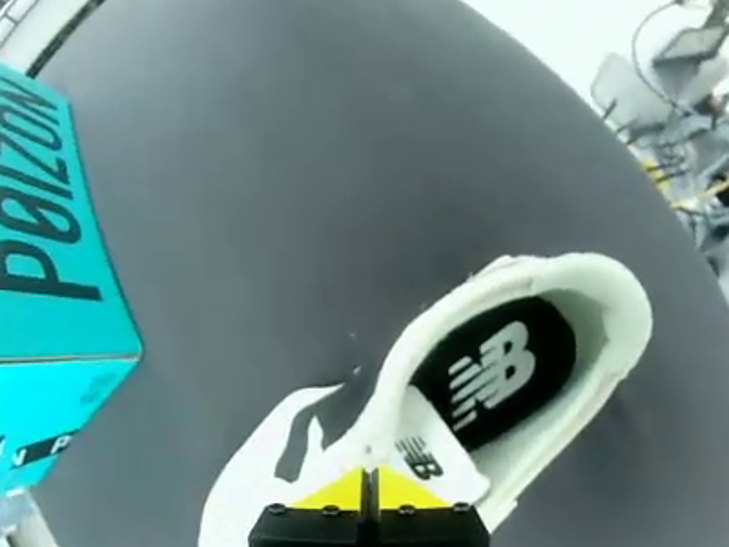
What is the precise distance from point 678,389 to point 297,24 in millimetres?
424

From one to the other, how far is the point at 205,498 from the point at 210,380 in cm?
9.6

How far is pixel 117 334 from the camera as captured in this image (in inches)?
9.86

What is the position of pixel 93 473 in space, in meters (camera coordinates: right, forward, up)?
(-0.265, 0.265, -0.180)

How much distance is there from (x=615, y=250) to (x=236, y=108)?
12.07 inches

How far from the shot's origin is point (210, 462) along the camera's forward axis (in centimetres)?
24.3

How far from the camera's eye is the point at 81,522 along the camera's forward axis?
262 millimetres

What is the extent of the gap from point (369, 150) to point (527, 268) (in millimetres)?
158

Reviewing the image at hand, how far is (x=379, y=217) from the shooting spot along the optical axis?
0.816 ft

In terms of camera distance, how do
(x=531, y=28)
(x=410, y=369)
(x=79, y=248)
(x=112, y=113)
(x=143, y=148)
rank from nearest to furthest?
(x=410, y=369)
(x=79, y=248)
(x=143, y=148)
(x=112, y=113)
(x=531, y=28)

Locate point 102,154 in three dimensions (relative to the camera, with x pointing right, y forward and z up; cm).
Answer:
(-27.3, 32.4, 13.5)

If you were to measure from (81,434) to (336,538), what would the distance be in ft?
1.148

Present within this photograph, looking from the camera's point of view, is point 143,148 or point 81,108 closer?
point 143,148

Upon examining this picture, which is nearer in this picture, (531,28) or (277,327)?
(277,327)

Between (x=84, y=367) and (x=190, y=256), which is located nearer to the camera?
(x=84, y=367)

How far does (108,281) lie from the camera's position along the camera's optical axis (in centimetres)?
27.6

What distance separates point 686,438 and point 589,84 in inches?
47.77

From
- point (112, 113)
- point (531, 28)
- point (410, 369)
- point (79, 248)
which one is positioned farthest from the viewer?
point (531, 28)

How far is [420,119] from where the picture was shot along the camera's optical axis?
25.7cm

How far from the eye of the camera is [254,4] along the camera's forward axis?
319 mm

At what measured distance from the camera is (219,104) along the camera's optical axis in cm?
29.7

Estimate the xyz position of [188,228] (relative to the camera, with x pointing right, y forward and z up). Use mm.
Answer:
(-137, 279, 38)

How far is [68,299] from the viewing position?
0.219 m
